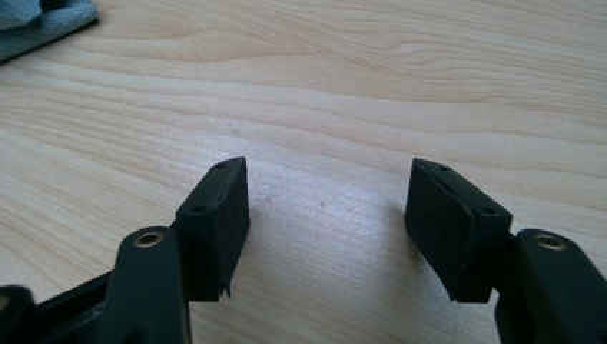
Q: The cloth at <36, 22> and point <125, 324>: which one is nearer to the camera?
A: point <125, 324>
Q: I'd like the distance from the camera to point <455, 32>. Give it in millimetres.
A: 156 mm
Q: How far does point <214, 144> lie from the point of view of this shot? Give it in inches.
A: 4.8 in
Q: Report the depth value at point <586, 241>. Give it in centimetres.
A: 10.3 cm
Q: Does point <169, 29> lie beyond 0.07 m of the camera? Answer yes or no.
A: yes
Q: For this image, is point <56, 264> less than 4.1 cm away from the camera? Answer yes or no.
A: no
